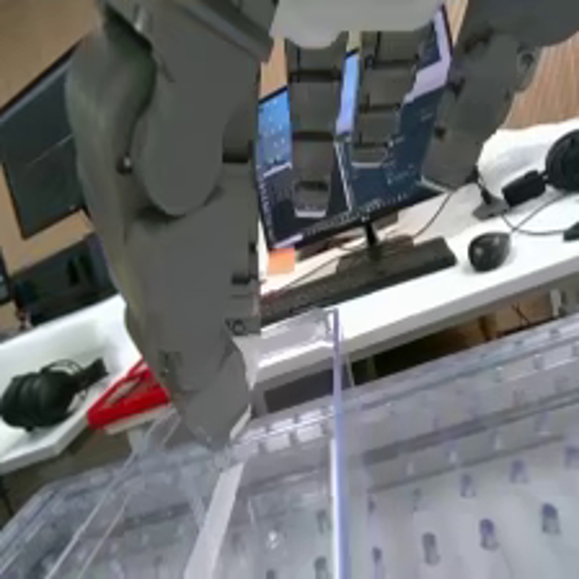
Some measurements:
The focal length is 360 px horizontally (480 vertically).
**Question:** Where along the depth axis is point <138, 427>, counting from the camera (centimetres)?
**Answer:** 61.9 cm.

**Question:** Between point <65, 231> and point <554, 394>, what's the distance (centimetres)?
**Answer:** 258.3 cm.

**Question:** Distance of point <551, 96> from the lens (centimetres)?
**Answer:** 214.6 cm.

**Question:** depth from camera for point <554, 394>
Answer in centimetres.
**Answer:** 19.7 cm.

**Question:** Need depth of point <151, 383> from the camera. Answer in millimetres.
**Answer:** 666 mm.

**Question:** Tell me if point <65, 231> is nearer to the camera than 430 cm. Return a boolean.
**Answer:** True

